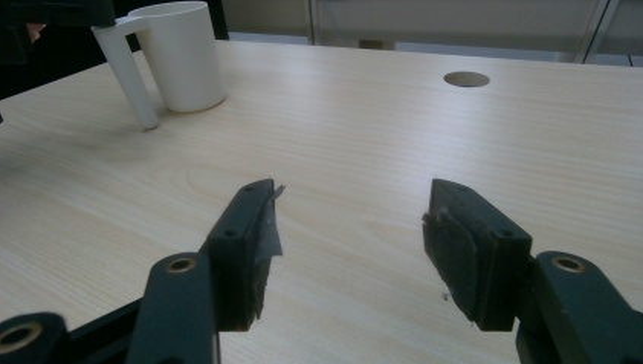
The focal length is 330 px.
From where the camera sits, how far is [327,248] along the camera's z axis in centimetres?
19.9

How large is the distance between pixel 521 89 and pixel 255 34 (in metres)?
1.61

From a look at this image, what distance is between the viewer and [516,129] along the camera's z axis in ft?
0.95

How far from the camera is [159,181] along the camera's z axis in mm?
265

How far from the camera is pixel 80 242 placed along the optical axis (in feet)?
0.71

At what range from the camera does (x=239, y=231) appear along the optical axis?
2.79 inches

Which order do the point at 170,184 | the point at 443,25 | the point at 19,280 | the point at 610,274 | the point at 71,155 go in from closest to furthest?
the point at 610,274 → the point at 19,280 → the point at 170,184 → the point at 71,155 → the point at 443,25

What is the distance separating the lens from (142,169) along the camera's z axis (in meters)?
0.28

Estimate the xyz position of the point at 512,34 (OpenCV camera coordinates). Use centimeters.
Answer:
(75.7, -58.5, 130.6)

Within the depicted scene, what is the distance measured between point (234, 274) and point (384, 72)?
0.39 meters

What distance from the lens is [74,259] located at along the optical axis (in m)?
0.20

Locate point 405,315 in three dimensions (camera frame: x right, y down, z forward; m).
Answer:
(0.041, 0.066, 0.162)

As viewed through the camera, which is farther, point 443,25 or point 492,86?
point 443,25

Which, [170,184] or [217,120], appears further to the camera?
[217,120]

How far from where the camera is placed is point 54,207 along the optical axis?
0.811ft

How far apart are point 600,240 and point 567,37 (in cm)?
141.8

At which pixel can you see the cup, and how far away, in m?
[182, 55], 0.313 m

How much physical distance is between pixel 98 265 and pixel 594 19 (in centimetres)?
158.6
